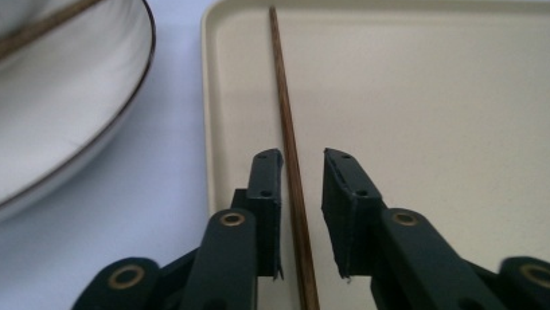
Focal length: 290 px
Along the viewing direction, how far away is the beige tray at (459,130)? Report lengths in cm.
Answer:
The camera is 16 centimetres from the beige tray at (459,130).
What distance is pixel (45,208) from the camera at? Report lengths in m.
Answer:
0.11 metres.
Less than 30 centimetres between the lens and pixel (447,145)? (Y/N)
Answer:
Y
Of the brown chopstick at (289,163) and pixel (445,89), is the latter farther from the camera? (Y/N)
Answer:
Y
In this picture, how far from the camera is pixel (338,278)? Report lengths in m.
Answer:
The camera is 0.11 metres from pixel (338,278).
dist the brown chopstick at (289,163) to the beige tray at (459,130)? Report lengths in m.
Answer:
roughly 0.10 metres
